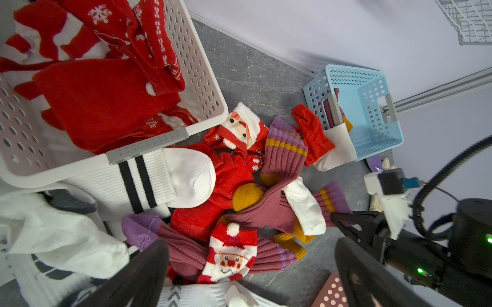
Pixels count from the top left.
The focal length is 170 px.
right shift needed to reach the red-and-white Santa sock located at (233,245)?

no

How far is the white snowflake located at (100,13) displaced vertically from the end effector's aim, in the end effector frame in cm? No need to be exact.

up 13 cm

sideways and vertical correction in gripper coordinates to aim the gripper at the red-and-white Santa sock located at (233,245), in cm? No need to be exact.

left 2 cm / down 14 cm

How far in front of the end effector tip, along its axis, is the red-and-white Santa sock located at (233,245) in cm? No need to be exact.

11 cm

